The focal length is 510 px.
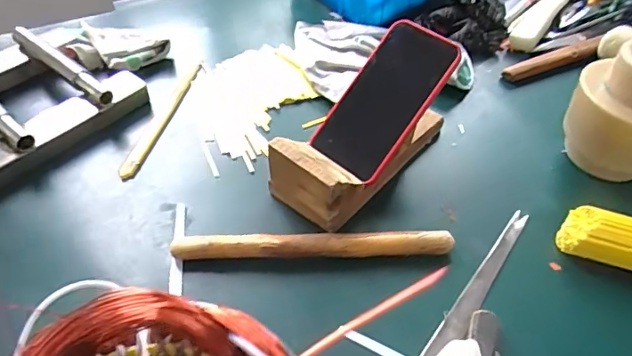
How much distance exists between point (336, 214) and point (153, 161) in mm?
204

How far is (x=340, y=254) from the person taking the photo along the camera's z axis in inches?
17.60

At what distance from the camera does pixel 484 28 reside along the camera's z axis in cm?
68.7

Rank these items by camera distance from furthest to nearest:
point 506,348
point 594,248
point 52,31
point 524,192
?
point 52,31, point 524,192, point 594,248, point 506,348

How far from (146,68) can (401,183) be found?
35.2 cm

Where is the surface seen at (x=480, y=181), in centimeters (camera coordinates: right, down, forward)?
(17.1, 0.3, 52.5)

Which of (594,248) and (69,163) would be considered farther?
(69,163)

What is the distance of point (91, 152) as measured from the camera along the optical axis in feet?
1.781

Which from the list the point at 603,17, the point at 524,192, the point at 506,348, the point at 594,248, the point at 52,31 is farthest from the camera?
the point at 603,17

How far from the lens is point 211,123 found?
0.566 metres

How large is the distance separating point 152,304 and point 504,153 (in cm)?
44.7

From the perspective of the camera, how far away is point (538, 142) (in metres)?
0.578

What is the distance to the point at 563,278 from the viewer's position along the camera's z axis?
0.453 metres

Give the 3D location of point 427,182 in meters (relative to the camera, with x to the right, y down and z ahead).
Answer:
(0.115, 0.005, 0.519)

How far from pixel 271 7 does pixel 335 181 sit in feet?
1.429

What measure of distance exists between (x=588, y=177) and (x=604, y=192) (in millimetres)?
22

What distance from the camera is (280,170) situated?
0.474 metres

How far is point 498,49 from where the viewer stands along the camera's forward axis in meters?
0.690

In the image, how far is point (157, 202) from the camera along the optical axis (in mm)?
489

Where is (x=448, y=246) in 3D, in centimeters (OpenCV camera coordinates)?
(11.8, 6.1, 45.3)

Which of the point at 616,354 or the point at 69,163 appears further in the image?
the point at 69,163

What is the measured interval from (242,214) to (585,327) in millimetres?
321

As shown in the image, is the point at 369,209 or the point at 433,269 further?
the point at 369,209
